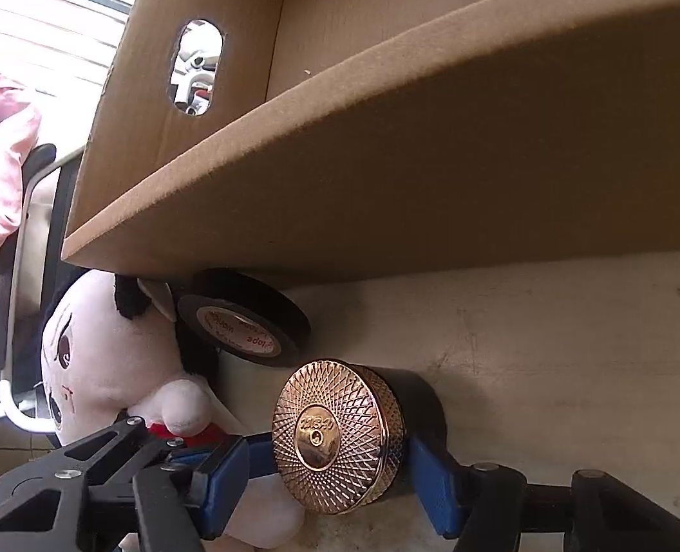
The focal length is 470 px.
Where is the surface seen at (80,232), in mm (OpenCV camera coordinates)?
(-107, -21, 181)

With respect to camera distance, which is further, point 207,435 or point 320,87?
point 207,435

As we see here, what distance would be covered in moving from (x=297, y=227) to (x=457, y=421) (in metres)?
0.087

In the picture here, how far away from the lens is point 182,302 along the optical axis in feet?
0.675

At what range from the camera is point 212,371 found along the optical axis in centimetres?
26.3

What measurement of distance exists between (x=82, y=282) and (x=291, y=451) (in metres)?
0.168

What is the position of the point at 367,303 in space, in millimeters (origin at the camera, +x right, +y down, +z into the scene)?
(11, 11, 201)

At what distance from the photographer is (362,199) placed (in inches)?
4.47

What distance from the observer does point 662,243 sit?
0.117 meters

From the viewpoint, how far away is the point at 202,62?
0.286m

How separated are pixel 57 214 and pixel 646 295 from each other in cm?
62.5

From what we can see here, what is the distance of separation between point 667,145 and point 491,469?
0.073 meters

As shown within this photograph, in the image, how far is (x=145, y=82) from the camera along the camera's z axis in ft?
0.815

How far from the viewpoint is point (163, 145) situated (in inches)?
9.89

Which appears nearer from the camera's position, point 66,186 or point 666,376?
point 666,376

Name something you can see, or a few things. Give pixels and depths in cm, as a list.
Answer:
- plush doll (122, 367): 21.0 cm
- counter (624, 354): 12.7 cm
- gold round case (331, 448): 13.0 cm

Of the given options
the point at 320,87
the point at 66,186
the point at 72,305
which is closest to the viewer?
the point at 320,87

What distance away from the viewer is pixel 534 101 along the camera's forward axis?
6.4cm
